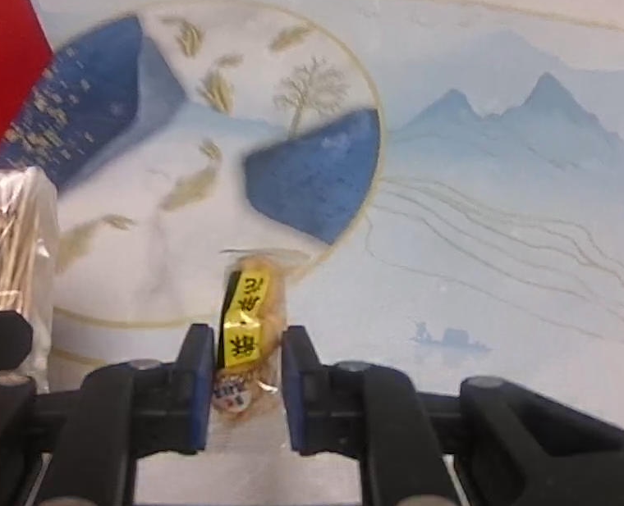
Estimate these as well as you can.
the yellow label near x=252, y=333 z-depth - 14.7 cm
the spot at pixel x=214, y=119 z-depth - 34.6 cm
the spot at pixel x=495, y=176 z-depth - 32.0 cm
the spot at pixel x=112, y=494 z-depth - 6.1 cm
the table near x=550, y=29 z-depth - 38.1 cm
